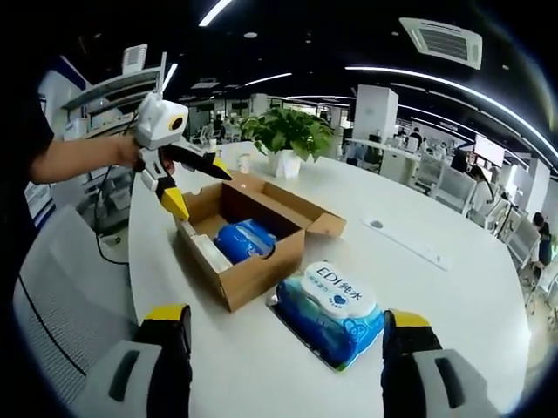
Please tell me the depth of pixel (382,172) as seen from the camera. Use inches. Approximately 113.8 inches.
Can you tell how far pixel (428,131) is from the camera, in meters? Pixel (428,131) sits about 4.411 meters away.
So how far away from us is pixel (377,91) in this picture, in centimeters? Around 393.9 centimeters.
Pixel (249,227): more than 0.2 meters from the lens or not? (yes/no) yes
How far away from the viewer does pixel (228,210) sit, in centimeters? 46.2 centimeters.
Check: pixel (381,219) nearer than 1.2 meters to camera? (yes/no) yes
